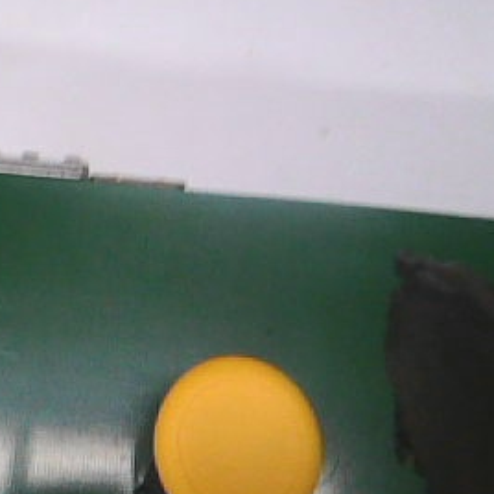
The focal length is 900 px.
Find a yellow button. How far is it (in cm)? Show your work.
Position in the image: (236, 441)
Edge pixels: (155, 446), (323, 446)
Span in the image = 323 - 155 = 168 px
Actual span ~ 3.7 cm
Distance from the camera = focal length * actual span / span in the image = 900 * 3.7 / 168 = 19.8 cm
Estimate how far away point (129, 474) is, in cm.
26.9
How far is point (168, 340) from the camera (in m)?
0.283
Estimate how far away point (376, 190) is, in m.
0.368
